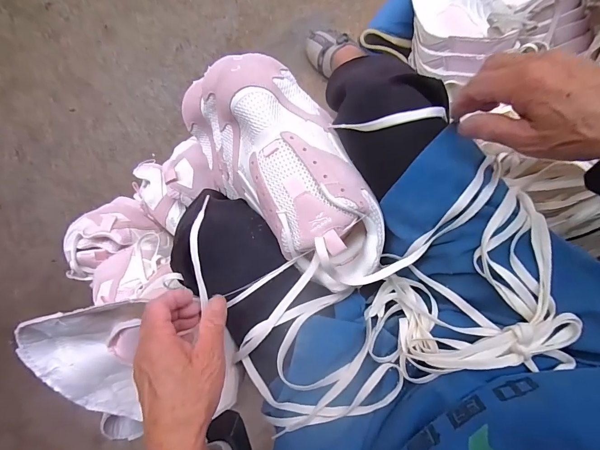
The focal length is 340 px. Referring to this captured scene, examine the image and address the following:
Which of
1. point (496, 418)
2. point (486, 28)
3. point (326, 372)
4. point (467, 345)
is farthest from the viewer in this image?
point (486, 28)

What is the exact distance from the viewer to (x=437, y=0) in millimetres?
611

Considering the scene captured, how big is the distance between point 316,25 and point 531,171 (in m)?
0.554

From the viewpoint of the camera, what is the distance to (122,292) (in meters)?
0.504

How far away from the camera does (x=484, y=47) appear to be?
50.5cm

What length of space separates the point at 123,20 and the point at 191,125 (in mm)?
597

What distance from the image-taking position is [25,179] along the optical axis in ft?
2.733

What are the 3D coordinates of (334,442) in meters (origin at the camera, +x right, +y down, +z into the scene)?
(0.033, 0.209, 0.332)

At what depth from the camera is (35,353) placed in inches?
13.82

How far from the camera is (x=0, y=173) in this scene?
0.842 metres

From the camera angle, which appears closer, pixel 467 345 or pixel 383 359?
pixel 467 345

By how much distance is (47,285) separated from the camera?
869 mm

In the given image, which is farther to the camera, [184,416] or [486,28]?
[486,28]

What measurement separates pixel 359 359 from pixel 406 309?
0.070 m

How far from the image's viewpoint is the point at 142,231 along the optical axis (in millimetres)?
555

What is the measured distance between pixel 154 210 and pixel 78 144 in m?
0.411

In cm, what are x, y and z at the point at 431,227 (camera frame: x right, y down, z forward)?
(12.5, 0.3, 32.8)

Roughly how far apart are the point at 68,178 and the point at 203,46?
0.449 m

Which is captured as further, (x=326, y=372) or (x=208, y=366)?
(x=326, y=372)

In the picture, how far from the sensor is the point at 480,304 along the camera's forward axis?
327 mm

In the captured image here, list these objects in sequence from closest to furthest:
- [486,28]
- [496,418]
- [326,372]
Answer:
[496,418] → [326,372] → [486,28]

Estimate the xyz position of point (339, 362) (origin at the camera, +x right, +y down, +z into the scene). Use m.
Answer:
(0.039, 0.135, 0.340)

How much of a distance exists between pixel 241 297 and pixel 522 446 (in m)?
0.238
